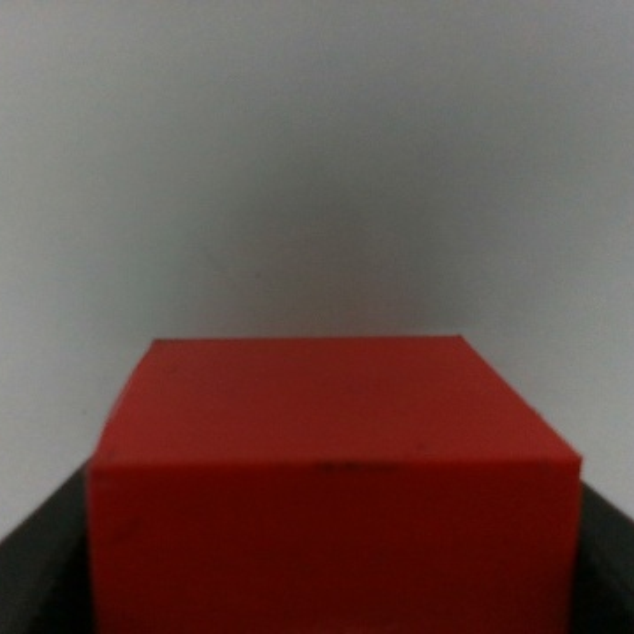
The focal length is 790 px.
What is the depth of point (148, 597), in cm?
8.3
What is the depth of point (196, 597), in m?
0.083
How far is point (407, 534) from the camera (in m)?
0.083
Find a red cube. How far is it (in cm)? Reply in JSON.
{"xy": [335, 502], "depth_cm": 8.2}
